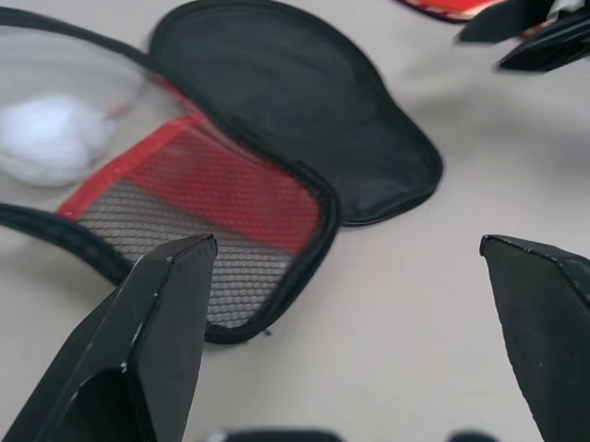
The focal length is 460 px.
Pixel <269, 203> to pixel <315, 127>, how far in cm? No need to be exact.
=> around 8 centimetres
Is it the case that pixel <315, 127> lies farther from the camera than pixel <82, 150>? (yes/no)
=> yes
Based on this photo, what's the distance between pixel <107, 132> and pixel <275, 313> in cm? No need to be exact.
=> around 16 centimetres
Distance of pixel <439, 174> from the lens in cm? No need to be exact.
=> around 30 centimetres
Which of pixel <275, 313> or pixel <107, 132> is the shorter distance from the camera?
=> pixel <275, 313>
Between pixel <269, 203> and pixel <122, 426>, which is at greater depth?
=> pixel <269, 203>
